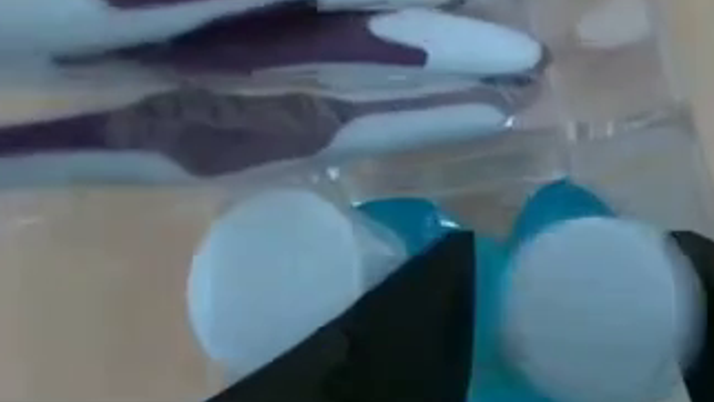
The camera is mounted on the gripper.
Work out how far the point at (586, 400) is from the camera's viewpoint. In cm, please. Just the number.
=> 7.9
the point at (360, 41) vs the point at (393, 294), which is further away
=> point at (360, 41)
What's the range from the camera to the point at (453, 41)? In cm, please. Just the number.
=> 14.0
Estimate the distance from the camera to the point at (302, 236). In cm, please. Just the number.
=> 8.8
Give me the range from the camera to the point at (315, 314). In cm, please. Just the number.
=> 8.7
I'd like the distance from the camera to the point at (446, 385). In cm, please. Just the number.
=> 8.4
What is the Euclidean distance between the point at (446, 385) and the point at (360, 41)? In cm, please. Just the number.
=> 7.1
